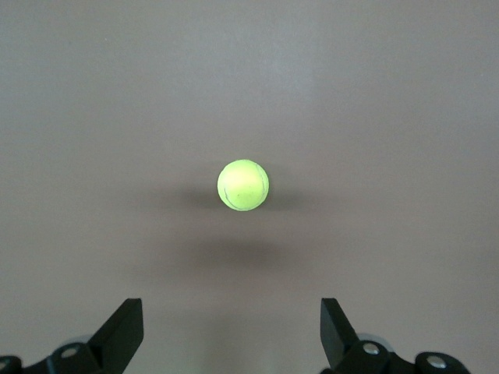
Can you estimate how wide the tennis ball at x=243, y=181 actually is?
About 6.4 cm.

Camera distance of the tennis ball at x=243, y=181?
About 37.1 cm.

